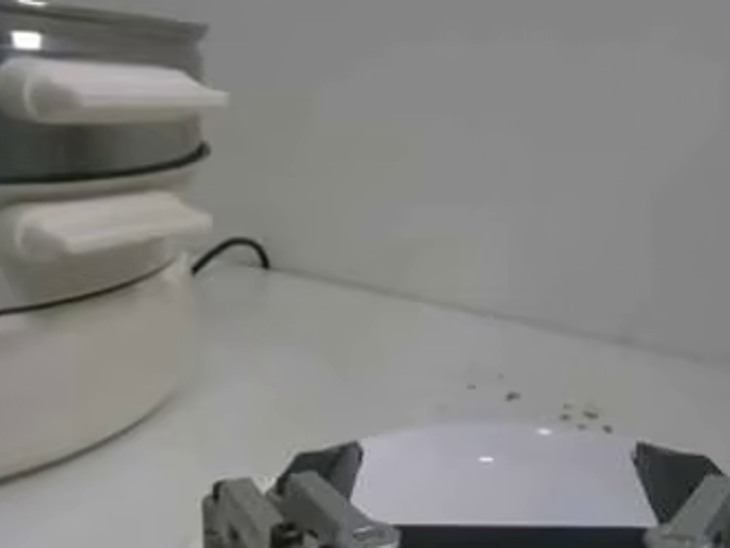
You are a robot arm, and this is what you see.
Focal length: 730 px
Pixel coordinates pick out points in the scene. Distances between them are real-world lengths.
> Please compute the straight-line distance between the spot at (47, 509) and the spot at (540, 321).
16.5 inches
> Which is closer to where the photo was taken from, the spot at (196, 200) or the spot at (483, 437)?
the spot at (483, 437)
> Depth of the spot at (540, 321) from the viewer?
25.0 inches
> Estimate how far from the lens the spot at (47, 509) is.
13.8 inches
> Tell me the distance between the spot at (196, 200) and the spot at (382, 413).
14.9 inches
